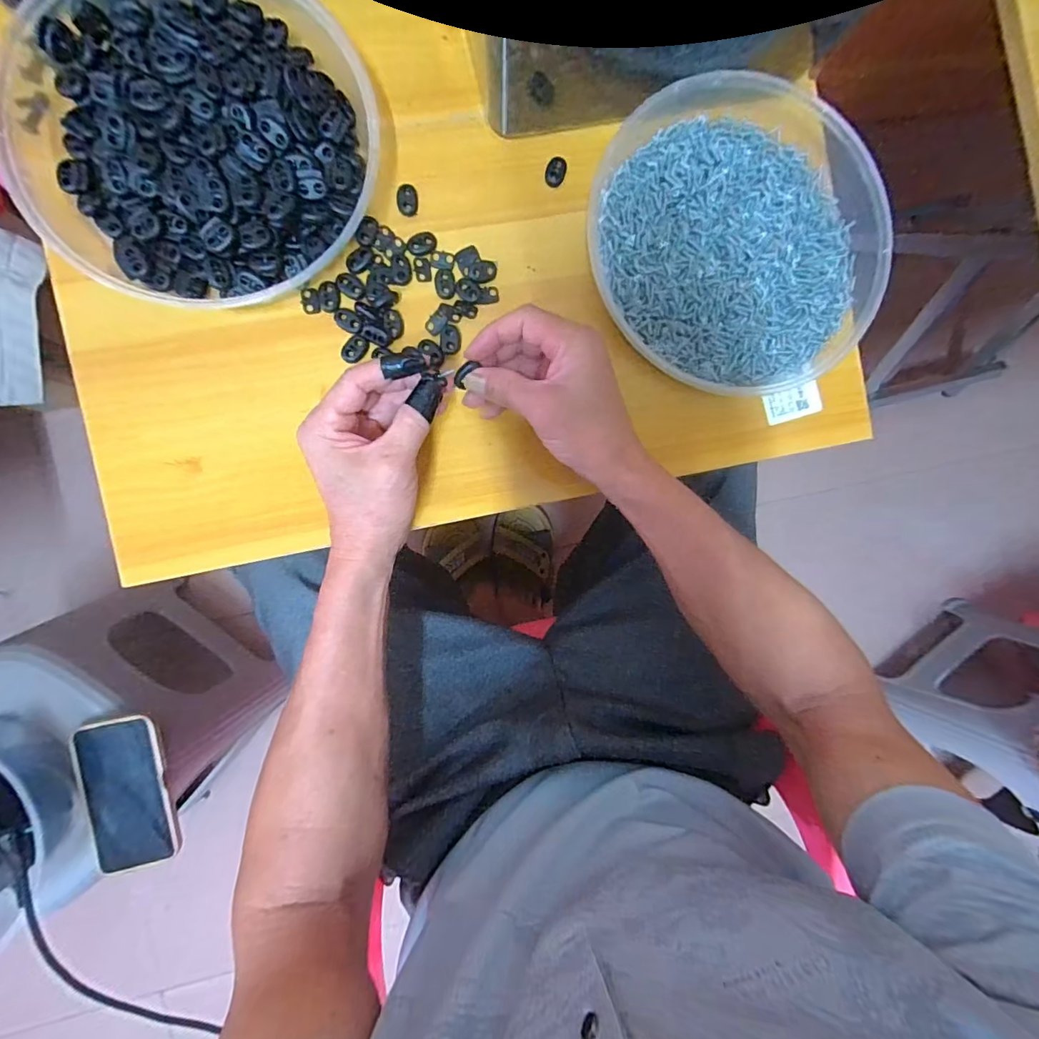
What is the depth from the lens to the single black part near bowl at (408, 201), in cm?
35.9
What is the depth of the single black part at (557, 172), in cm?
37.3
